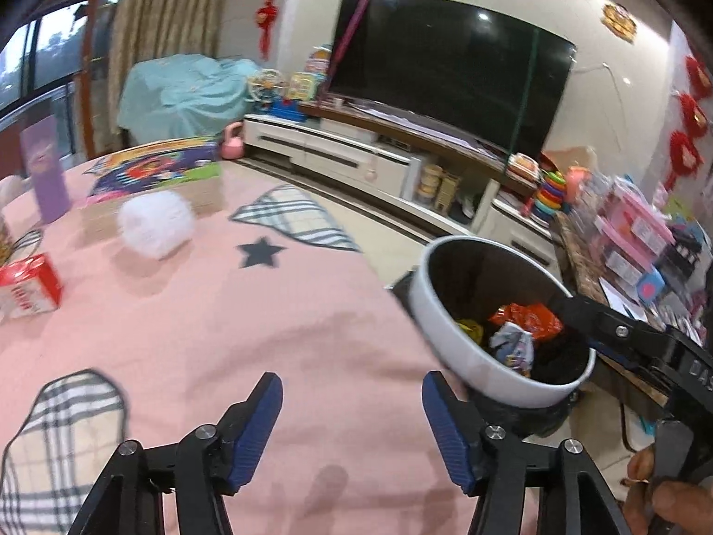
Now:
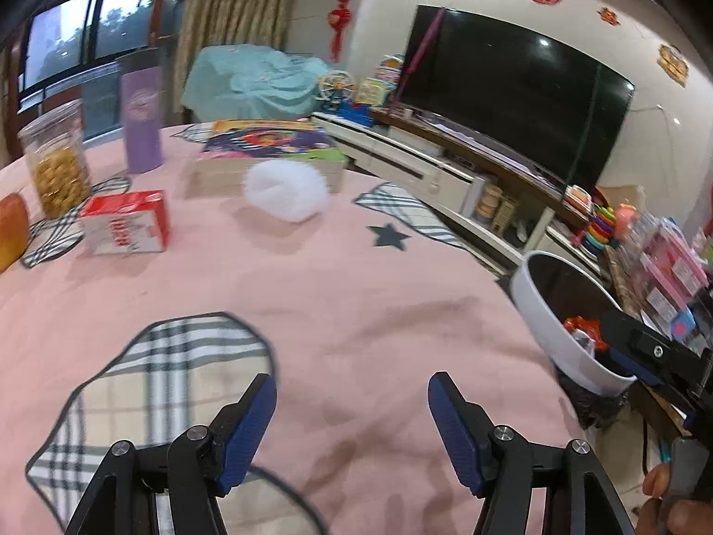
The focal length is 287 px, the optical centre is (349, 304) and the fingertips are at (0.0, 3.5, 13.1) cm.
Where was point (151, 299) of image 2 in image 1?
[45, 360]
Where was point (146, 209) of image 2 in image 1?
[32, 276]
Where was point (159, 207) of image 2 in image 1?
[43, 271]
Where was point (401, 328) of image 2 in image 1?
[249, 366]
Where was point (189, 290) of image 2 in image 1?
[70, 348]
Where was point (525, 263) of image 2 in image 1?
[424, 258]
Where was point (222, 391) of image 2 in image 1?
[93, 443]
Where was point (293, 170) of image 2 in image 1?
[155, 202]
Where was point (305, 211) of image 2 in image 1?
[168, 244]
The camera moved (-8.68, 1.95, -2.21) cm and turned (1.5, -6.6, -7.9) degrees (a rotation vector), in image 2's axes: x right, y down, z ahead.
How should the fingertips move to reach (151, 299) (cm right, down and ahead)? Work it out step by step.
Same point in image 1: (45, 360)
Lens distortion: too large to triangulate
Estimated depth ≈ 17.3 cm
Right of the camera ≈ -14.4 cm
Down from the camera ≈ -0.3 cm
Offset = (right, down, depth) - fingertips = (-14.4, -0.3, 17.3) - (0.0, 3.5, 13.1) = (-14.4, -3.8, 4.2) cm
Would closing now pinch that exact spot? no
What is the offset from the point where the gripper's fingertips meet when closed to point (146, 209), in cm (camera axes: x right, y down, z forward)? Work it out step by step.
Same point in image 1: (32, 276)
Lens distortion: too large to triangulate
Estimated depth ≈ 17.7 cm
Right of the camera ≈ -16.2 cm
Down from the camera ≈ -7.5 cm
Offset = (right, down, depth) - fingertips = (-16.2, -7.5, 17.7) - (0.0, 3.5, 13.1) = (-16.2, -11.0, 4.6) cm
Would closing now pinch that exact spot? no
